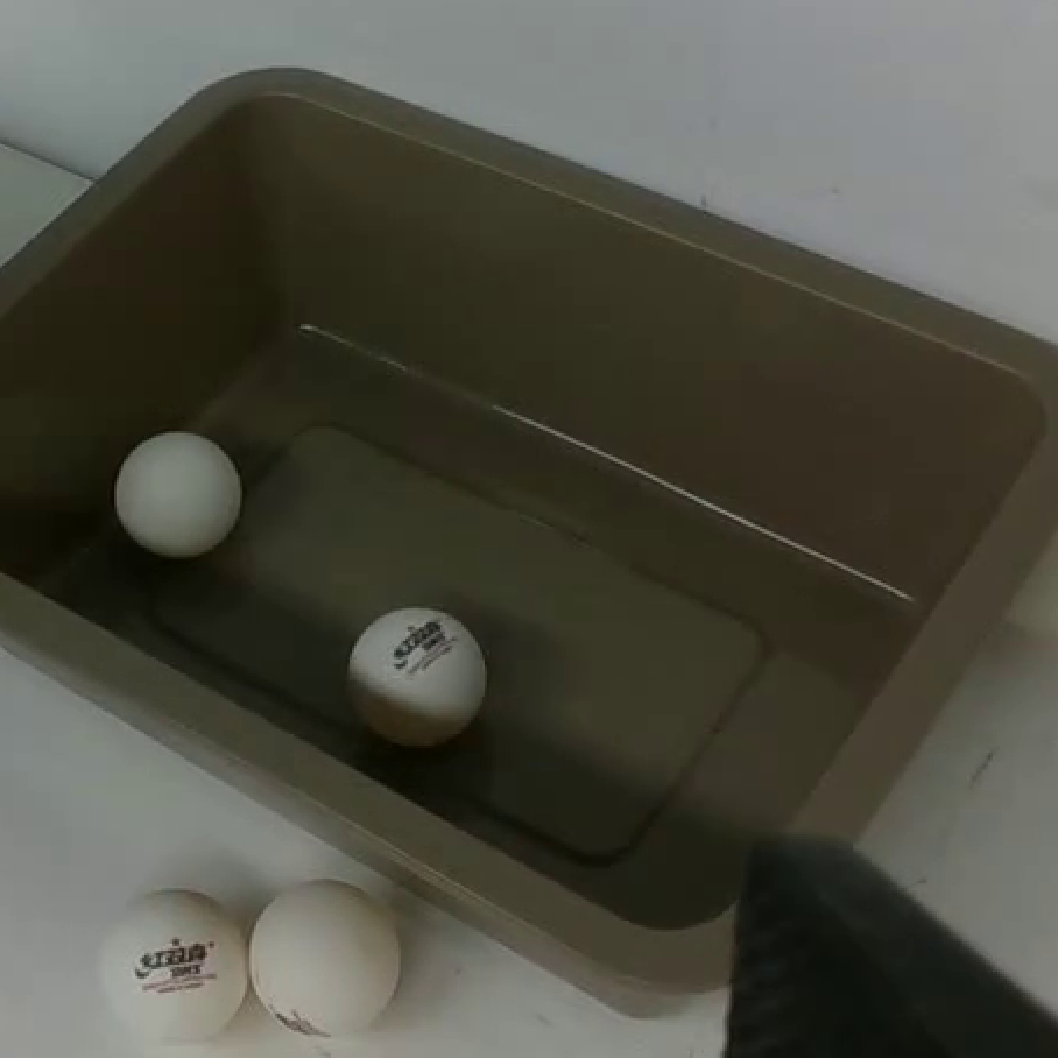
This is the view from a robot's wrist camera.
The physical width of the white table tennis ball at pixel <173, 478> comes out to 0.04 m.
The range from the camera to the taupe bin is 0.69 m.
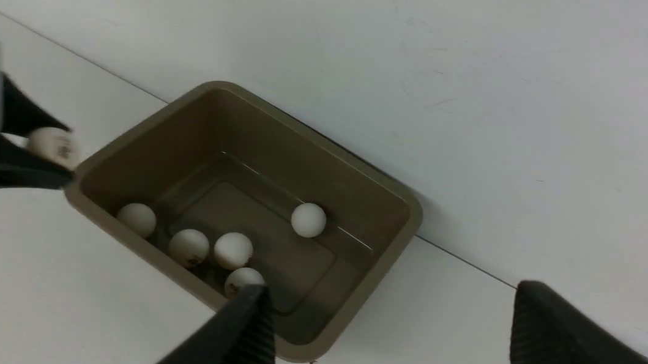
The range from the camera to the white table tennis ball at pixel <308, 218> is 0.64 m.
